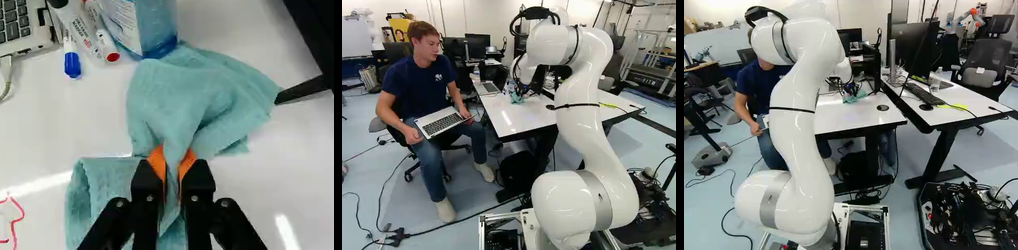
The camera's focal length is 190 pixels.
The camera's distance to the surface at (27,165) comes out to 22.0 cm.
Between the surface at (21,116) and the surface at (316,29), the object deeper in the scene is the surface at (21,116).
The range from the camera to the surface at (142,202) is 12.5 cm.
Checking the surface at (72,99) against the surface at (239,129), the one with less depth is the surface at (239,129).
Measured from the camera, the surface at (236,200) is 20.3 cm away.
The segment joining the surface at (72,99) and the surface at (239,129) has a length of 19.5 cm.
